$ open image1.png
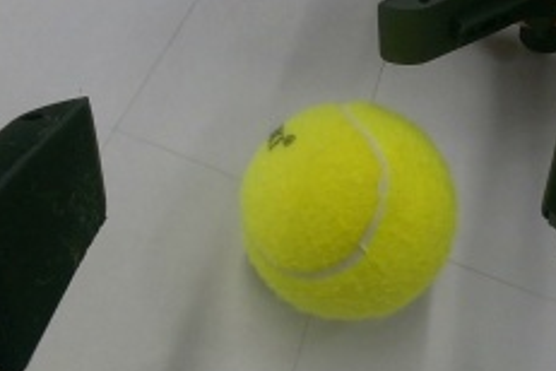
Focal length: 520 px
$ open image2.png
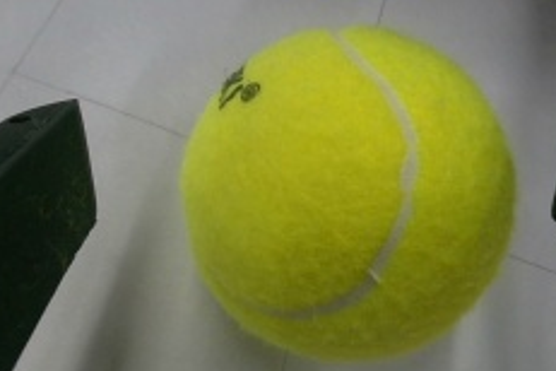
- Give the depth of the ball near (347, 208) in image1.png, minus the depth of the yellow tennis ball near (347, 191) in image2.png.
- 55 mm
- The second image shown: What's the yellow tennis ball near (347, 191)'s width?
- 59 mm
